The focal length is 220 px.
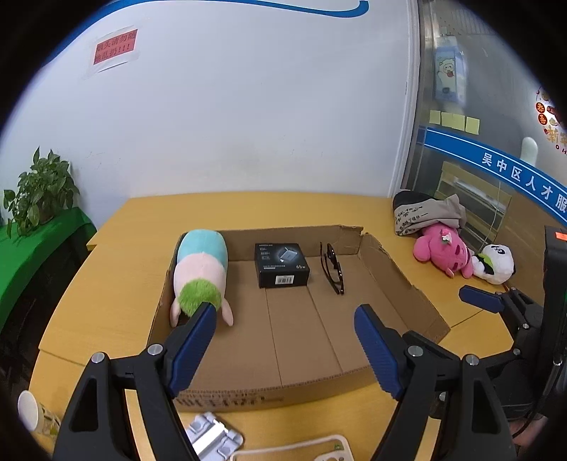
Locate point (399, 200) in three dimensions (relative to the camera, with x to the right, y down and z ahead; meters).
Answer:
(0.507, -0.199, 0.844)

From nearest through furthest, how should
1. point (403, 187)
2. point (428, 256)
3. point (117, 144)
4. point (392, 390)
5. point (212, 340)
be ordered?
point (392, 390) < point (212, 340) < point (428, 256) < point (117, 144) < point (403, 187)

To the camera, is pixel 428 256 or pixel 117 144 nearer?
pixel 428 256

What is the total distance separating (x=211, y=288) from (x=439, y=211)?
70.5cm

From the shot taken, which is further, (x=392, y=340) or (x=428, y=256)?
(x=428, y=256)

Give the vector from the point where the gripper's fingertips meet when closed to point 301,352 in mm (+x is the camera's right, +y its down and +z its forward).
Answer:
(27, 131, 179)

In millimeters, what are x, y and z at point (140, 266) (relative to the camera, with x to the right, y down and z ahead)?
(-340, 50, 436)

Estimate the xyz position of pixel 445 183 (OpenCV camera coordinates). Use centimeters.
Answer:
(76.1, -29.0, 78.4)

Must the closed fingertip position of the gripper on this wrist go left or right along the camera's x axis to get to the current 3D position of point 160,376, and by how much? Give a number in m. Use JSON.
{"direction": "left", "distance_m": 0.046}

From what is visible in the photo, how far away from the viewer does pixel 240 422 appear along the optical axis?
0.690 feet

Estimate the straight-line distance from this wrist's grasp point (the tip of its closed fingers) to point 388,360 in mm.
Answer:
73

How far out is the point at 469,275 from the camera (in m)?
0.493

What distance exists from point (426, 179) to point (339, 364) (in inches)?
40.29

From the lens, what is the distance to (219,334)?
12.65 inches

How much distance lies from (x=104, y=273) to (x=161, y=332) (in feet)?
0.999

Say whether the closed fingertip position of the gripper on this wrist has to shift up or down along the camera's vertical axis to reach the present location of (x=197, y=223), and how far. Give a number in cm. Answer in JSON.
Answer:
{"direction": "up", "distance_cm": 10.1}

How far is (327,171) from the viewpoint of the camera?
91.6 centimetres

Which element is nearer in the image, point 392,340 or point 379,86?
point 392,340

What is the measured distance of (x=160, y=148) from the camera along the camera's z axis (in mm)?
716

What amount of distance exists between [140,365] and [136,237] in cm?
61.5

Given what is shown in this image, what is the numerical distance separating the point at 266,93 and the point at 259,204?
17.55 inches

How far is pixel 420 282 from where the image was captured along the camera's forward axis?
1.576 feet

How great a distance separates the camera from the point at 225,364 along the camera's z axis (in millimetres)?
278

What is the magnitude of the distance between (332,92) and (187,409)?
40.82 inches

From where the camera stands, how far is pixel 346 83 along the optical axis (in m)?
0.698

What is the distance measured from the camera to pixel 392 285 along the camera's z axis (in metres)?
0.409

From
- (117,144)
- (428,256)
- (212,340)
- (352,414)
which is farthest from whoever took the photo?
(117,144)
